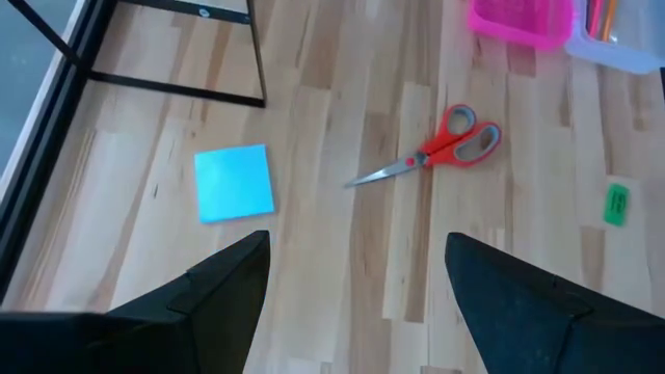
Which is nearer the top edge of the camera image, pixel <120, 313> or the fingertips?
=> the fingertips
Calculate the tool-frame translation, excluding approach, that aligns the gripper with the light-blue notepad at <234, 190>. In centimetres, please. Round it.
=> left by 12 cm and down by 7 cm
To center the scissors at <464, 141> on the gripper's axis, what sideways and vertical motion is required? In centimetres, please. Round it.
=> right by 14 cm and down by 3 cm
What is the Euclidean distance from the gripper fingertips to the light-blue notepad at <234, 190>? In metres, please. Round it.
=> 0.28 m
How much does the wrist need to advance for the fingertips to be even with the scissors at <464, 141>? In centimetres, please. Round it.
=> 30 cm
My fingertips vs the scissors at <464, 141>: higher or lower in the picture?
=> lower
